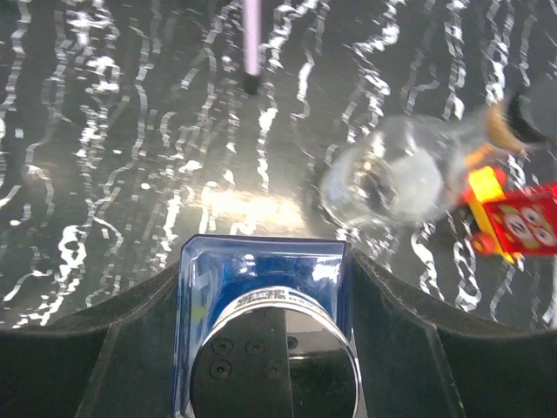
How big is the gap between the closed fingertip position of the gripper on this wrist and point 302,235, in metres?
0.239

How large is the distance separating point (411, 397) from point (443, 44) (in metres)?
0.474

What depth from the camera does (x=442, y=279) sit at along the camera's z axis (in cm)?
40.0

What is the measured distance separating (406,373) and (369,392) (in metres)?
0.037

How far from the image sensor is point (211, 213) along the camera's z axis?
1.231 ft

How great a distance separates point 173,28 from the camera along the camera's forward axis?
390mm

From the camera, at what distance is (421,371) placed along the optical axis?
0.228 ft

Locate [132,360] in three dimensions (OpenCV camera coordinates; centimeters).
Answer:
(-3.1, 3.1, 7.2)

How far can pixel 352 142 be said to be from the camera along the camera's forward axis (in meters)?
0.403

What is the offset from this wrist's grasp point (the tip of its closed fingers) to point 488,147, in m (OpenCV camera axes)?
(0.108, -0.053, 0.023)

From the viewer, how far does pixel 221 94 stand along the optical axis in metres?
0.390

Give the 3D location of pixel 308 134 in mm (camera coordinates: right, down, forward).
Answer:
(34, -91, 398)

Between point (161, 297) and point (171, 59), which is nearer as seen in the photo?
point (161, 297)

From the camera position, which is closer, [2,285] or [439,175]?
[439,175]

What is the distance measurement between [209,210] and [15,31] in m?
0.287

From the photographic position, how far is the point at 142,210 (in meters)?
0.367

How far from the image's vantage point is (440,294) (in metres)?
0.398

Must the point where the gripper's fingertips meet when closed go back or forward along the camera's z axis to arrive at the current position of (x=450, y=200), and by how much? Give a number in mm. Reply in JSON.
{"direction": "forward", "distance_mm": 99}

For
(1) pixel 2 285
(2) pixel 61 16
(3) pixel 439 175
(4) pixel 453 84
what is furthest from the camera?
(4) pixel 453 84

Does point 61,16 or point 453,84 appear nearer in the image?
point 61,16

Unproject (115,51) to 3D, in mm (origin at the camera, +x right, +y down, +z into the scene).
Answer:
(-184, -180, 379)

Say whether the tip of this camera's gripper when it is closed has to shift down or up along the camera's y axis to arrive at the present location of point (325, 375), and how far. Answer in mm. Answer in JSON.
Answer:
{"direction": "down", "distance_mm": 28}

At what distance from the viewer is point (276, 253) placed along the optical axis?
0.423 feet

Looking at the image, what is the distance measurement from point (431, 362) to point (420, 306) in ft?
0.069

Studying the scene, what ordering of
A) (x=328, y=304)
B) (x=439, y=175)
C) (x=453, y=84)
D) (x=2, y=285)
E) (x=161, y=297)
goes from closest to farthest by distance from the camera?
(x=161, y=297) < (x=328, y=304) < (x=439, y=175) < (x=2, y=285) < (x=453, y=84)

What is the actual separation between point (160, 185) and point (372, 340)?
0.317 metres

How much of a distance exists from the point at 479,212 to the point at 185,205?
13.12 inches
